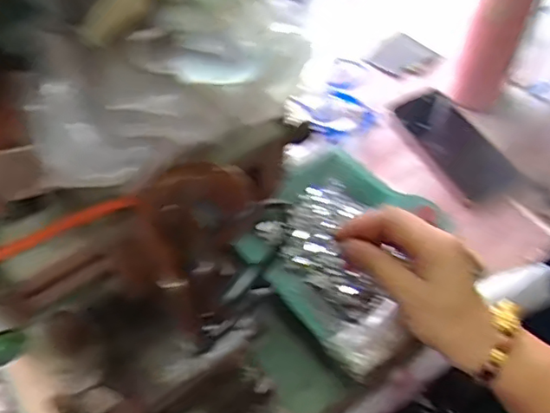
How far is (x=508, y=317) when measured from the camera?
1.342 feet

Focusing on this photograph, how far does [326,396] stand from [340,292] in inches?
3.20

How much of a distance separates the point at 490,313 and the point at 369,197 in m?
0.16

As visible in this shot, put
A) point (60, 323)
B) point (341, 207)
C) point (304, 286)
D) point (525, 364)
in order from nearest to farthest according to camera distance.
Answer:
point (60, 323), point (525, 364), point (304, 286), point (341, 207)

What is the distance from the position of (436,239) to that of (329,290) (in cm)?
10.7

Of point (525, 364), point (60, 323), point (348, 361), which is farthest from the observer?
point (348, 361)

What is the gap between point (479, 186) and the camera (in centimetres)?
62.5

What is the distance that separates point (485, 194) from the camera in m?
0.62

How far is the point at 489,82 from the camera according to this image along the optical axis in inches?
26.65

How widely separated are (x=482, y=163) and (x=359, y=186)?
180 millimetres

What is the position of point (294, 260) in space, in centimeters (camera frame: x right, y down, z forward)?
(1.6, 4.6, 49.6)

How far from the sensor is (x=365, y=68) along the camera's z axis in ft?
2.43

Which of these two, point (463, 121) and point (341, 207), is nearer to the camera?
point (341, 207)

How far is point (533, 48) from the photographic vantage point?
771 millimetres

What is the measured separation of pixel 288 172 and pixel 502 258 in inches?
8.95

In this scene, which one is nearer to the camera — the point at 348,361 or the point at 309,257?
the point at 348,361

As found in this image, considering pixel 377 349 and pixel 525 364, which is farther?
pixel 377 349

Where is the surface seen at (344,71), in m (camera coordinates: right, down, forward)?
(0.088, -0.171, 0.737)

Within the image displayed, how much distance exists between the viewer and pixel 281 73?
0.17 metres

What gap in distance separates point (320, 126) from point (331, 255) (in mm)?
210

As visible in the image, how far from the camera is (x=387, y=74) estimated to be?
74.2cm

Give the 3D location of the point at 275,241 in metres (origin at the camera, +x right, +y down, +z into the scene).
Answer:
(0.001, 0.031, 0.510)

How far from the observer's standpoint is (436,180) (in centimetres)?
62.8
